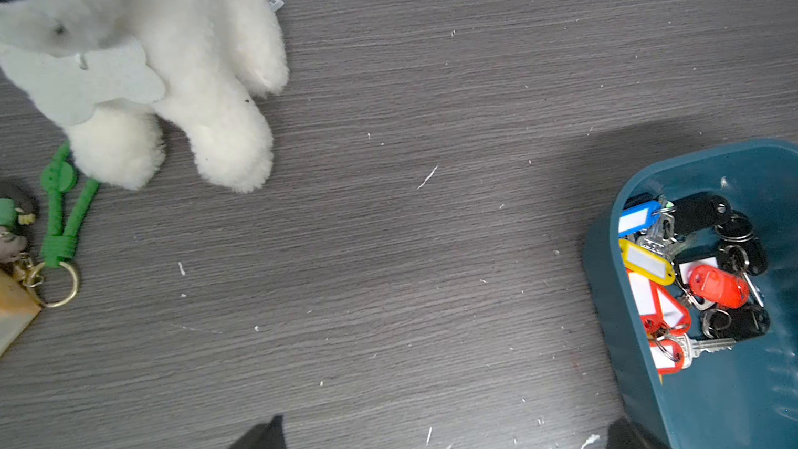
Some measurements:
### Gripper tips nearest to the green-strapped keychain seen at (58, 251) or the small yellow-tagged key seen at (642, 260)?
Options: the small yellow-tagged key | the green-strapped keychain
the small yellow-tagged key

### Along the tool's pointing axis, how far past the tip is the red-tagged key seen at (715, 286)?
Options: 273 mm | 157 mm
157 mm

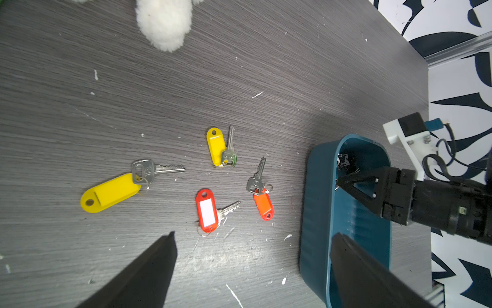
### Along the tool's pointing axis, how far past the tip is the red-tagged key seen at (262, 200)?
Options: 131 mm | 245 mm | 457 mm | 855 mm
131 mm

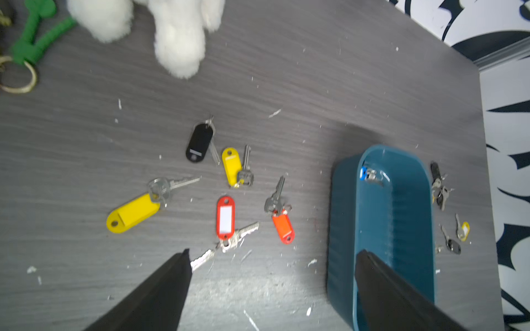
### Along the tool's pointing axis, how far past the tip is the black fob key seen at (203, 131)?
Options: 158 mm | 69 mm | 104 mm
158 mm

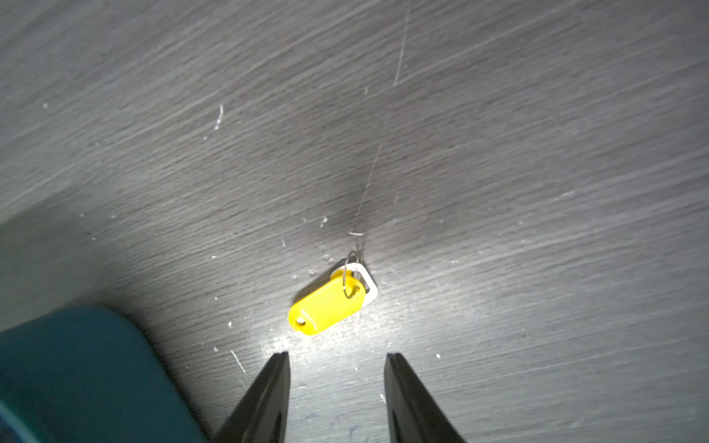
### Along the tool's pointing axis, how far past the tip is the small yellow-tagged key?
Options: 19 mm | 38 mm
38 mm

